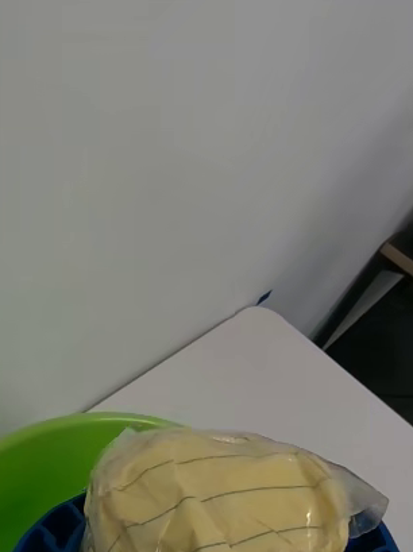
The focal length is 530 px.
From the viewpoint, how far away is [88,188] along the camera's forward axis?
0.958 ft

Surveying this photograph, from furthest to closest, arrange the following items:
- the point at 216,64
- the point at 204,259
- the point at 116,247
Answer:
1. the point at 204,259
2. the point at 116,247
3. the point at 216,64

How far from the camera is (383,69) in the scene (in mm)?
514

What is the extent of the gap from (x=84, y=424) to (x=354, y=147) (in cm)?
48.5

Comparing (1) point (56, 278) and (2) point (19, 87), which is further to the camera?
(1) point (56, 278)

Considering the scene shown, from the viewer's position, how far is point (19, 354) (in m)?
0.343

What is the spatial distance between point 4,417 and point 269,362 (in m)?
0.322

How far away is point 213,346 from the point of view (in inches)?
23.57

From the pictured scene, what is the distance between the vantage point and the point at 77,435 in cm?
21.3

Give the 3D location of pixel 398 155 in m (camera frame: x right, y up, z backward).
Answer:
(0.277, 0.172, -0.776)

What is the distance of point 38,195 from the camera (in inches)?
10.50

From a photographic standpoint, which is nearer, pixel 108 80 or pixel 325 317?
pixel 108 80

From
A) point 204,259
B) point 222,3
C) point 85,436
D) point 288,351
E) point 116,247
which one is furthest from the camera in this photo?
point 288,351

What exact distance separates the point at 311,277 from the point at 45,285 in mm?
604

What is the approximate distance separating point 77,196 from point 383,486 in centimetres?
43.8

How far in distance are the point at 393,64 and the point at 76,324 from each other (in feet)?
1.278

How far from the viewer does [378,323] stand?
2287 mm

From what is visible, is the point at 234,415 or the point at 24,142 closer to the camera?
the point at 24,142

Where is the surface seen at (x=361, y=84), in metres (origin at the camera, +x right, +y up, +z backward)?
(0.140, 0.172, -0.492)

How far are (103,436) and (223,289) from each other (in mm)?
354

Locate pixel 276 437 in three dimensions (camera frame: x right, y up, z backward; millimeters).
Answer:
(71, -167, -532)

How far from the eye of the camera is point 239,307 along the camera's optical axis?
0.652m

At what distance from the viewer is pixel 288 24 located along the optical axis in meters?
0.341
